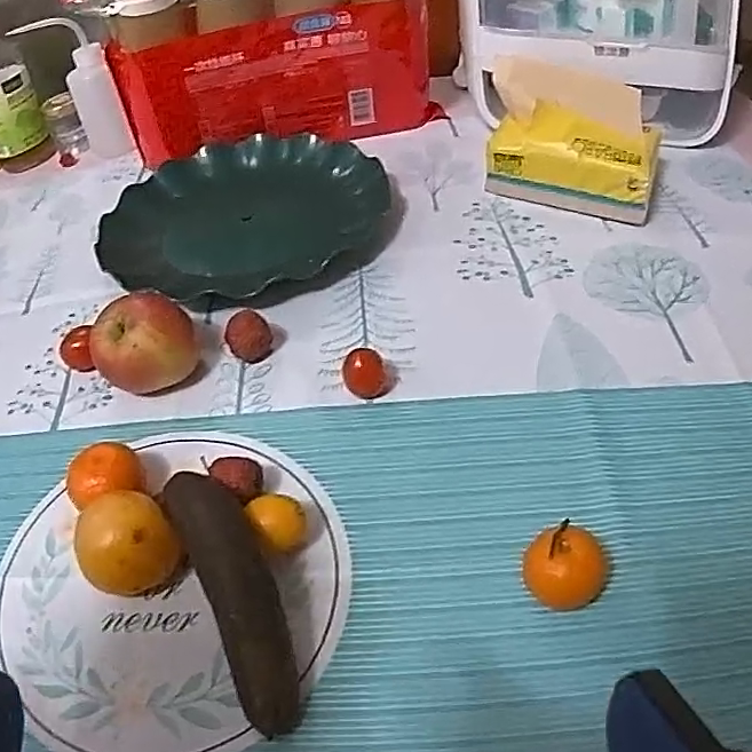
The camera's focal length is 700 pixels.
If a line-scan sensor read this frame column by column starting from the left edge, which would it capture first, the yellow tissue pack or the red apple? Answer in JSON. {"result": "the red apple"}
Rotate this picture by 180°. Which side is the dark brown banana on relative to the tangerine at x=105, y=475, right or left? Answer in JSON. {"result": "left"}
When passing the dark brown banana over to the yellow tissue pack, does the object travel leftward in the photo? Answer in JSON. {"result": "no"}
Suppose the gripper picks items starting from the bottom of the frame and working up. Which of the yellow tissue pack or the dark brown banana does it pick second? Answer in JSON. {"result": "the yellow tissue pack"}
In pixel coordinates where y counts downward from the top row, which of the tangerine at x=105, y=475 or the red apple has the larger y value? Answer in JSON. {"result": "the tangerine"}
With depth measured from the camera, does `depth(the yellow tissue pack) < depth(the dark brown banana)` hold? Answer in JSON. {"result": "no"}
